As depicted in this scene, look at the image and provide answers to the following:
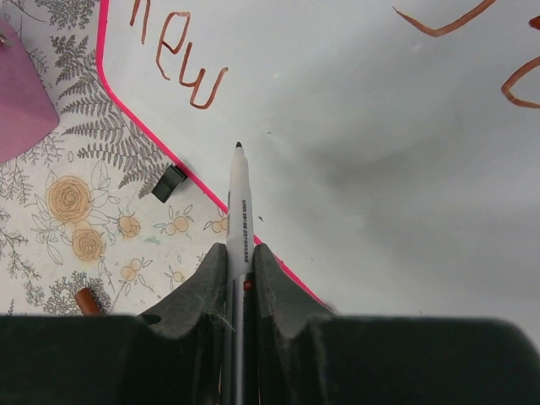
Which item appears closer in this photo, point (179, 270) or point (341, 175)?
point (341, 175)

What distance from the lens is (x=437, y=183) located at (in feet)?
0.536

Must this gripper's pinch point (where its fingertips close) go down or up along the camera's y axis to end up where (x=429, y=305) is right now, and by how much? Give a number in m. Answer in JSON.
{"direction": "down", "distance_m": 0.038}

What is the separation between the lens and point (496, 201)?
0.155 m

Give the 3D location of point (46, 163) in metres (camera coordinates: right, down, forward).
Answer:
(-0.189, -0.033, 0.294)

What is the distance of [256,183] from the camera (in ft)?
0.761

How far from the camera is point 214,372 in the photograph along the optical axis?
8.0 cm

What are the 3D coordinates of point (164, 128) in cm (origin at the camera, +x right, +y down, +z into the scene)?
(-7.5, -5.2, 25.3)

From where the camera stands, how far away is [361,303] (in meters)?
0.242

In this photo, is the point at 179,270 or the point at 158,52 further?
the point at 179,270

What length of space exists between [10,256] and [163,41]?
231 millimetres

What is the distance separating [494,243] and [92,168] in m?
0.281

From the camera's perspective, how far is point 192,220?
292 millimetres

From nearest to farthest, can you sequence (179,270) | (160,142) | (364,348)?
(364,348)
(160,142)
(179,270)

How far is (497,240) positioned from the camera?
166 mm

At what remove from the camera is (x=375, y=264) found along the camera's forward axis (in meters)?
0.214

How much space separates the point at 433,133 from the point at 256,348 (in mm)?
110

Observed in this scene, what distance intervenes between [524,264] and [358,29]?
0.123 metres

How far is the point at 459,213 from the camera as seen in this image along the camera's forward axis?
6.55 inches

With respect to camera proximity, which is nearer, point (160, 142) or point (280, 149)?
point (280, 149)

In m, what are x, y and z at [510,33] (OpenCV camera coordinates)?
(0.074, -0.053, 0.119)

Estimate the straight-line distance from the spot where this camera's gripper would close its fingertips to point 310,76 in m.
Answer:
0.082

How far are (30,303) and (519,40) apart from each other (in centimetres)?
35.9

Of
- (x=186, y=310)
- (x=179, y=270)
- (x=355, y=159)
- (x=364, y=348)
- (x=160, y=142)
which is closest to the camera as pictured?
(x=364, y=348)

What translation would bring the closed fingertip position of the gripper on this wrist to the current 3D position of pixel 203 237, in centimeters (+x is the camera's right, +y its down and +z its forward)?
(-4.2, 0.8, 14.3)

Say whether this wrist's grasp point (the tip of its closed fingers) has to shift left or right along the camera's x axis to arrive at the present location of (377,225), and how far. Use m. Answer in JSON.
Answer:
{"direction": "right", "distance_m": 0.068}

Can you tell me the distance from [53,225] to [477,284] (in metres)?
0.305
